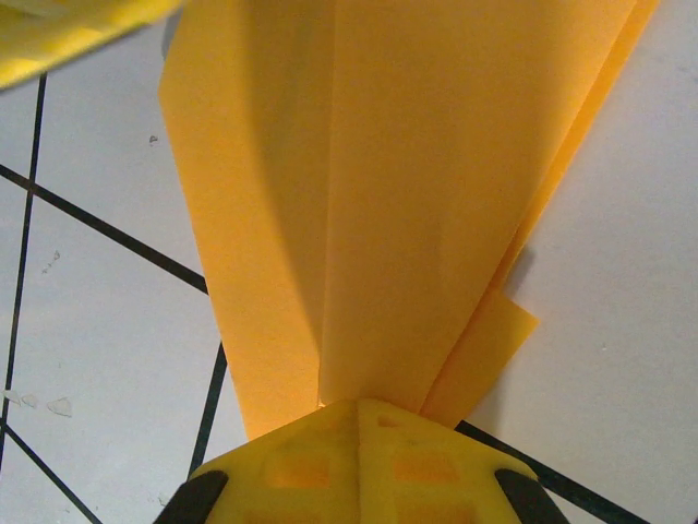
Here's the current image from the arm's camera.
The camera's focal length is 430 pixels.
Estimate the camera's range to point (466, 60). (Unit: millimeters) Leave out the unit. 71
Estimate the camera's range to point (602, 452). (Unit: millimeters) Leave out the unit. 73
Estimate the camera's range to point (276, 51). (Unit: millimeters) Leave out the unit. 90
Estimate the camera's range to point (61, 202). (Unit: millimeters) Leave out the unit. 142
Estimate the camera's range to point (574, 204). (Unit: millimeters) Leave out the unit. 72
Estimate the camera's range to point (600, 147). (Unit: millimeters) Leave out the unit. 70
Camera distance of point (504, 408) (millimeters)? Leave out the unit. 80
How far from point (600, 147) is point (466, 60) (millimeters)? Leave out the unit. 26
